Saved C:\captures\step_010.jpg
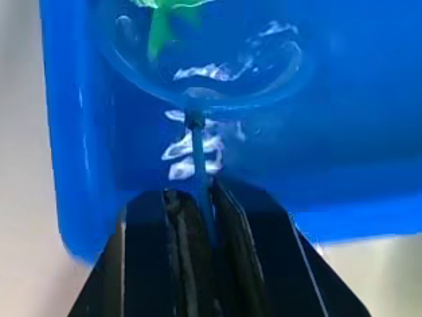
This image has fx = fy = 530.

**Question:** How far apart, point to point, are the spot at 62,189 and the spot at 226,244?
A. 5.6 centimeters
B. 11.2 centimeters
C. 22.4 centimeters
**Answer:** A

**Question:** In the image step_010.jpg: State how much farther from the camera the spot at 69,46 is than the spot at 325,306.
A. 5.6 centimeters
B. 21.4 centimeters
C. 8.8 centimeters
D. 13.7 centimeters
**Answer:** A

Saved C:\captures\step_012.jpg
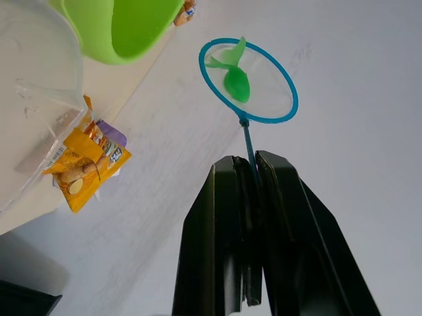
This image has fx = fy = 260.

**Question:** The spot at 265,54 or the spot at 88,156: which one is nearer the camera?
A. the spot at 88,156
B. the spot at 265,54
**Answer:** B

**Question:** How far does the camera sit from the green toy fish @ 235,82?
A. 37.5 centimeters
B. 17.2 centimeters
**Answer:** B

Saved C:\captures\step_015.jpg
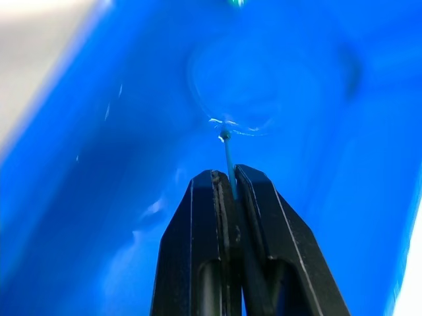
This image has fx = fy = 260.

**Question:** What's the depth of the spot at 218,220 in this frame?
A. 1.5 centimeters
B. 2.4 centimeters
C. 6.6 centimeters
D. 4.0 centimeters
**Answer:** C

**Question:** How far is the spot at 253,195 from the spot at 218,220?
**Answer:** 1.2 centimeters.

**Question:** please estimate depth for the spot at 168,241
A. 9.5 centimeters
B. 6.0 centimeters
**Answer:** B

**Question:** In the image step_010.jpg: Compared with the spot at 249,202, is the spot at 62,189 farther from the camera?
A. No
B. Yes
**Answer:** B

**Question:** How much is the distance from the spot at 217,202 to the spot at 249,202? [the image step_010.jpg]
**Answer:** 0.6 centimeters.

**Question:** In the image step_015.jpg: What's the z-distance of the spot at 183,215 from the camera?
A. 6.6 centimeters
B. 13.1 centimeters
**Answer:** A

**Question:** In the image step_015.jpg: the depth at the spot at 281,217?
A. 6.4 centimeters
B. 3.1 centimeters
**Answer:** A

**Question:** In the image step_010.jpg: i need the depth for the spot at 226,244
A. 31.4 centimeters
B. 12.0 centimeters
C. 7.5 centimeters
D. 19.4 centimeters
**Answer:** C

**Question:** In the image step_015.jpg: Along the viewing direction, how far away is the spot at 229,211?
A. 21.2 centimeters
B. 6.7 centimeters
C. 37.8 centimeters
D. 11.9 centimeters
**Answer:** B

